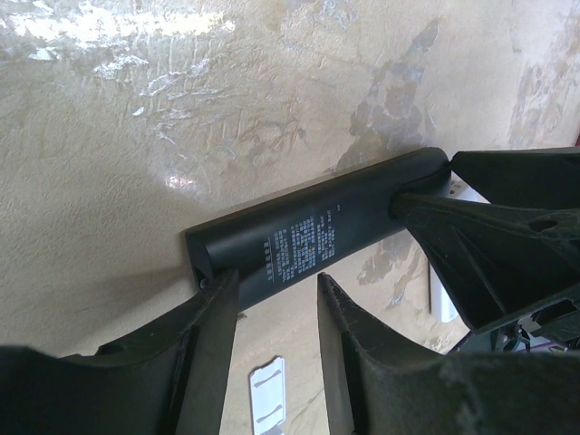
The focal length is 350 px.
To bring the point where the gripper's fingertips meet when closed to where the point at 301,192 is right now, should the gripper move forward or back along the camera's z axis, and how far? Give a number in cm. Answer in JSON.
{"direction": "forward", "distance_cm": 2.7}

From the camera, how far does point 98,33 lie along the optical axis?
109mm

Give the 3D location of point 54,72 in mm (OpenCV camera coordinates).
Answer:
(-73, -45, 105)

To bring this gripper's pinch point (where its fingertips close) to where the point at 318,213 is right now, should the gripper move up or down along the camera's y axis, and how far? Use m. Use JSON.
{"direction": "up", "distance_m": 0.028}

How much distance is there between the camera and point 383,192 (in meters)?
0.200

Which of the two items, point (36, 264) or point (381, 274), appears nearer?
point (36, 264)

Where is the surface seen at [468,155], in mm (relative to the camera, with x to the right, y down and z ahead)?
(111, -42, 226)

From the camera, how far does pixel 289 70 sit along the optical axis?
0.157m

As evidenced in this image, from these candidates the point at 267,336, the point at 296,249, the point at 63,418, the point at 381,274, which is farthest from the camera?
the point at 381,274

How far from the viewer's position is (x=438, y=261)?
18.7cm

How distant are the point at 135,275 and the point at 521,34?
33.4 cm

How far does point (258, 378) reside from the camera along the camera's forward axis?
8.11 inches

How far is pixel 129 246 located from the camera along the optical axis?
0.136 metres

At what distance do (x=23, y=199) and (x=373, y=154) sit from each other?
0.170m

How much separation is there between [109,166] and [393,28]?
0.161 metres

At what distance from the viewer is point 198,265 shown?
149 mm

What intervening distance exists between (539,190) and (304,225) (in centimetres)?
14.4

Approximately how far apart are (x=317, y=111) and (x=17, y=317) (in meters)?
0.147

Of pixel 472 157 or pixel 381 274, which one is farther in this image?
pixel 381 274

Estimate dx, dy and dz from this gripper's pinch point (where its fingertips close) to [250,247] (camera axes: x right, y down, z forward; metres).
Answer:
(-0.011, -0.012, 0.005)

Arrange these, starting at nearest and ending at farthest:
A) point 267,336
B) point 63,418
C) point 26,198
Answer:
point 63,418
point 26,198
point 267,336

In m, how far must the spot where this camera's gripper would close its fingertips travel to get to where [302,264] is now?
0.031

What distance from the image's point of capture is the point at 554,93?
368mm

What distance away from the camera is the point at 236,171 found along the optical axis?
0.156 m

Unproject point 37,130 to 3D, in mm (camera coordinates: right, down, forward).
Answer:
(-79, -28, 107)

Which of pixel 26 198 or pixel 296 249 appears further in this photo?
pixel 296 249

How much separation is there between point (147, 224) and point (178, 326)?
63mm
